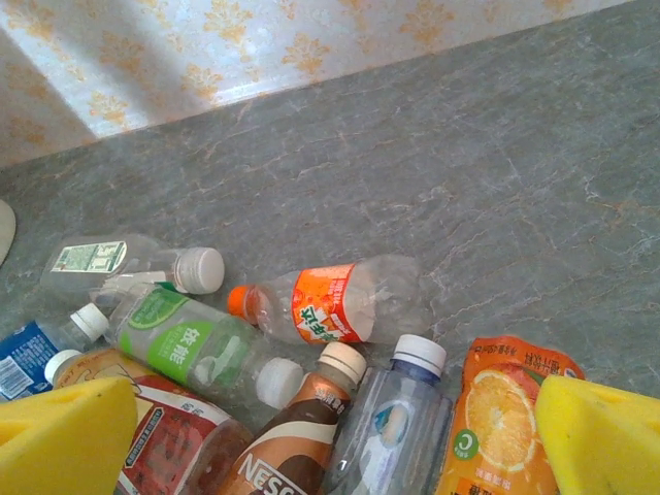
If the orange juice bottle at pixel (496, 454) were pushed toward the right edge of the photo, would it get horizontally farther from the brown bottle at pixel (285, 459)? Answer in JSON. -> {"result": "yes"}
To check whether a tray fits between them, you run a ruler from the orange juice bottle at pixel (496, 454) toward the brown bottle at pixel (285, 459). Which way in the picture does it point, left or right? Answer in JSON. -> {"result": "left"}
